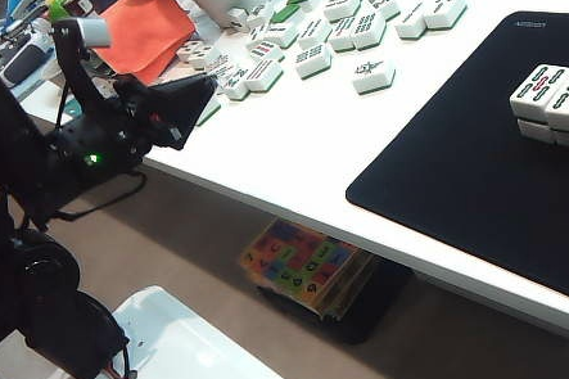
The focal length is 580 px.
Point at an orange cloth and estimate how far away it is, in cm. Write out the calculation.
Location: (148, 25)
Endpoints: (109, 65), (174, 0)
Size in the image = √((174 − 109)² + (65 − 0)²) = 92 px
Actual size ≈ 15.8 cm
Distance from the camera = focal length × actual size ÷ size in the image = 580 × 15.8 ÷ 92 = 99.6 cm
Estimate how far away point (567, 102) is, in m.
0.43
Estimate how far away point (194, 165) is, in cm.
73.4
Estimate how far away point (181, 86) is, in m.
0.52
